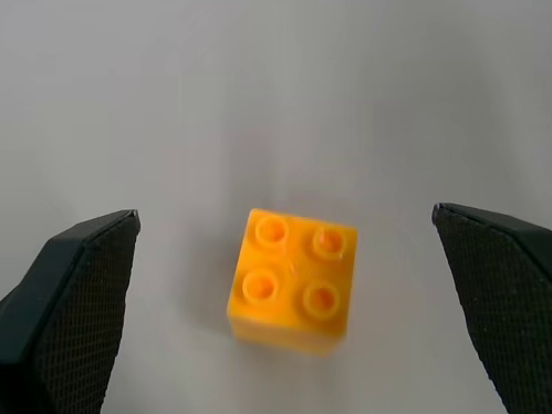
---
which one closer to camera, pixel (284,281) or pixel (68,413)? Pixel (68,413)
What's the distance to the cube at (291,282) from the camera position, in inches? 4.9 in
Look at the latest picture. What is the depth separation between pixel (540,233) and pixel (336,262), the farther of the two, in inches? 2.0 in
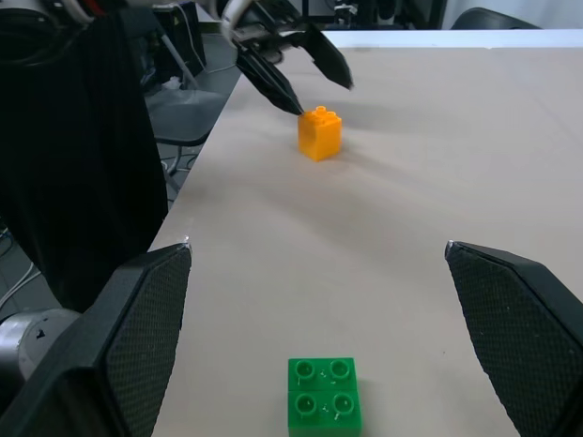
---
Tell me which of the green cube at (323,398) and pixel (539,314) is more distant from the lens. The green cube at (323,398)
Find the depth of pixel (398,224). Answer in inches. 11.3 in
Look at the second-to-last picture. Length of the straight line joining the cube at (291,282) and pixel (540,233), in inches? 2.6 in
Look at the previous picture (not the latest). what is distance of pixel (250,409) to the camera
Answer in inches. 5.4 in
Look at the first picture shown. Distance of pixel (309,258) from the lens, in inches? 5.0 in
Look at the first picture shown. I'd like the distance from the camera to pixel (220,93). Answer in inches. 7.9 in
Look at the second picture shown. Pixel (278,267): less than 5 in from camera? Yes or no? No
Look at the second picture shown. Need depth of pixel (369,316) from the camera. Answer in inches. 8.7 in
